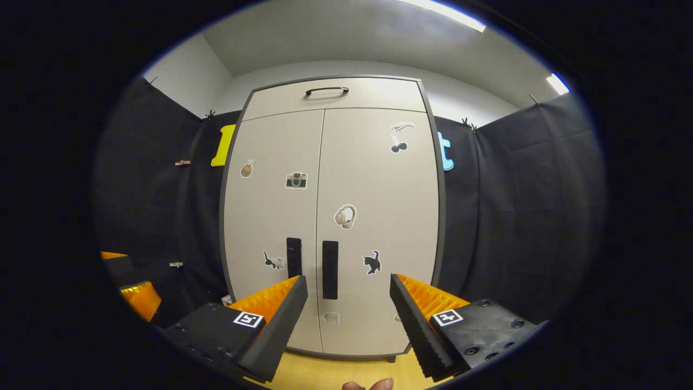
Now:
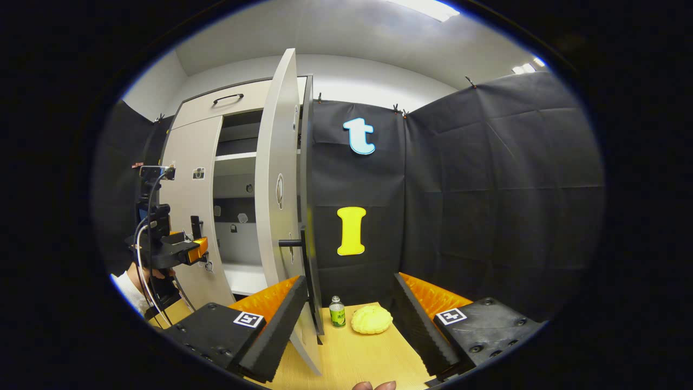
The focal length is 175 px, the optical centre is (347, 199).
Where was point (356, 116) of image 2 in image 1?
hidden
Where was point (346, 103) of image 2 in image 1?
hidden
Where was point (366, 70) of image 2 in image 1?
[431, 82]
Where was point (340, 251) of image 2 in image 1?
hidden
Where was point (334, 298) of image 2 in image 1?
hidden
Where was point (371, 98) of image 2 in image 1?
[443, 112]
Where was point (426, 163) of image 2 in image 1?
[500, 180]
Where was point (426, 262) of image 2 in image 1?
[491, 280]
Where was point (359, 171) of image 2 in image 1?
hidden
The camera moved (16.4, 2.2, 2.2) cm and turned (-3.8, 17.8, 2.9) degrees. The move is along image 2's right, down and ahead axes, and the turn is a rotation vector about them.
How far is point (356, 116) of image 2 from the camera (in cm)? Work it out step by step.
In image 1: hidden, so can't triangulate
Depth ≈ 102.7 cm
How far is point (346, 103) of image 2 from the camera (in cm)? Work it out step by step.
In image 1: hidden, so can't triangulate
Depth ≈ 102.2 cm
